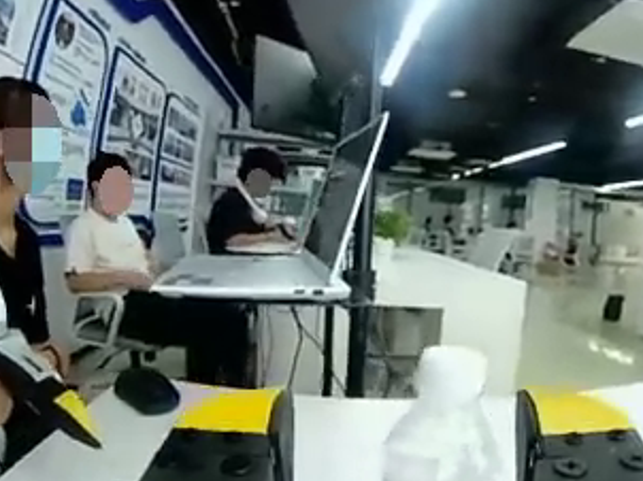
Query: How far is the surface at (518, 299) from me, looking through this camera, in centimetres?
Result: 184.3 centimetres.
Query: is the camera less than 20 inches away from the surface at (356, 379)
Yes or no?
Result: No.
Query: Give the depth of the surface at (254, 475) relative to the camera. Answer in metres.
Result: 0.073 metres.
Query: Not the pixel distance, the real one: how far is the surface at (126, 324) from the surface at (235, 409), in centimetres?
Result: 191.5 centimetres.
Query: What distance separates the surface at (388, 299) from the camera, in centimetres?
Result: 203.2 centimetres.
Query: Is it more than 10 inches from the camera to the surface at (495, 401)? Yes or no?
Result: Yes.
